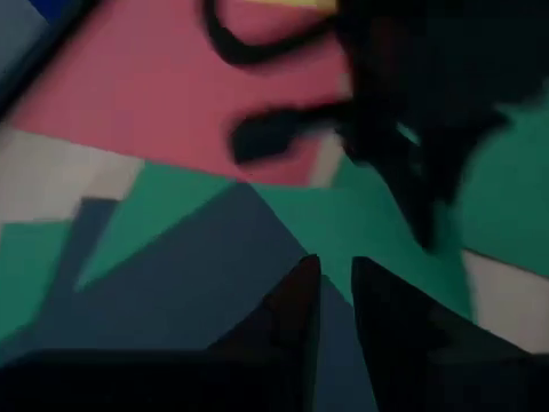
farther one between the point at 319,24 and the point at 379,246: The point at 379,246
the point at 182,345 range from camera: 27.7 centimeters
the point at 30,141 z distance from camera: 38.2 centimeters
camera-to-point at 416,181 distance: 19.8 centimeters
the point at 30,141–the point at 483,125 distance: 40.2 centimeters
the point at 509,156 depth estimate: 31.7 centimeters
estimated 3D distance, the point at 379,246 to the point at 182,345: 16.8 centimeters
